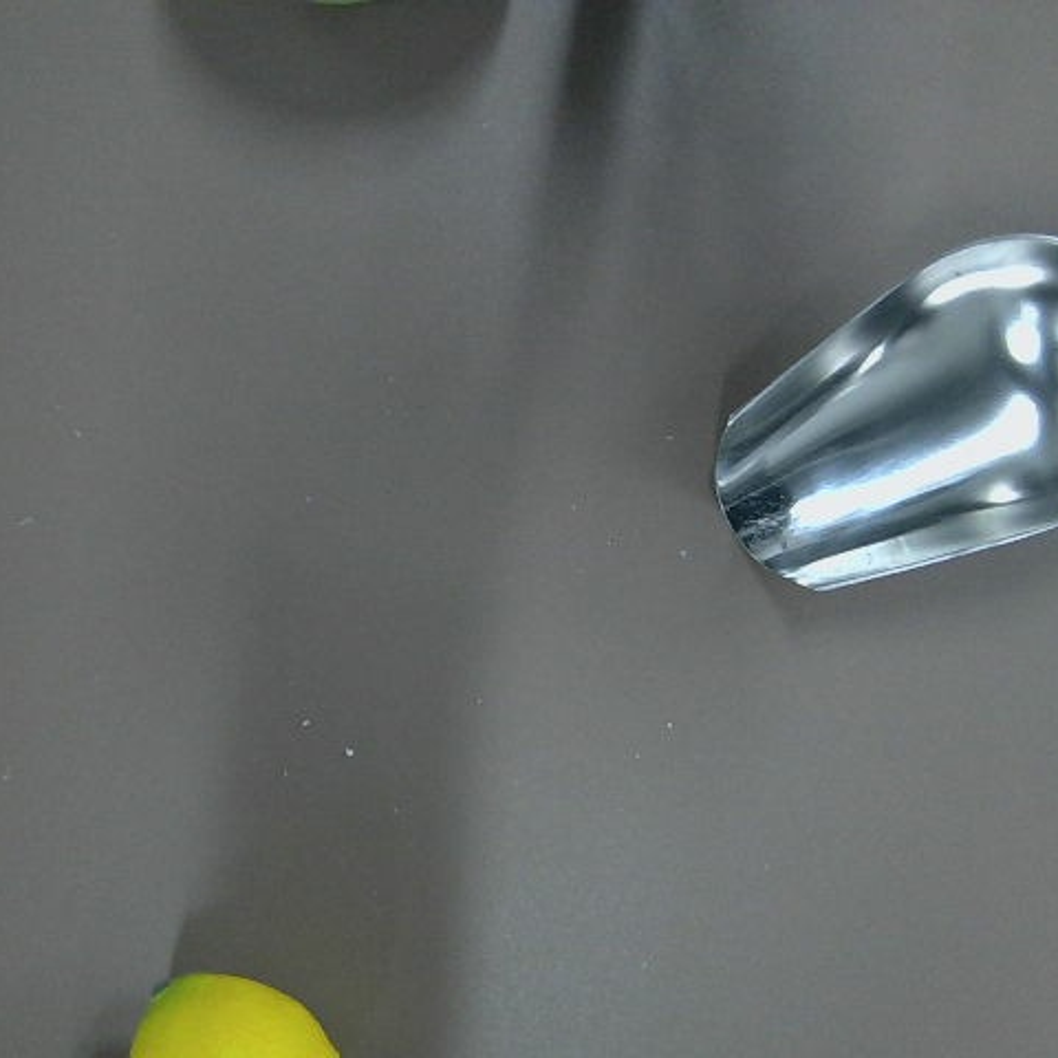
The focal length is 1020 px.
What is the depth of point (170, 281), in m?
0.384
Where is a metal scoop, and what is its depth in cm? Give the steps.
Pixel: (948, 411)
Endpoints: (937, 261), (1017, 539)
Span in pixels = sqrt((1017 - 937)^2 + (539 - 261)^2) = 289 px
Actual span ≈ 9.7 cm
Depth = focal length * actual span / span in pixels = 1020 * 9.7 / 289 = 34.2 cm
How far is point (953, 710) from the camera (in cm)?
36.9
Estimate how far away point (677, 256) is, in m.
0.377
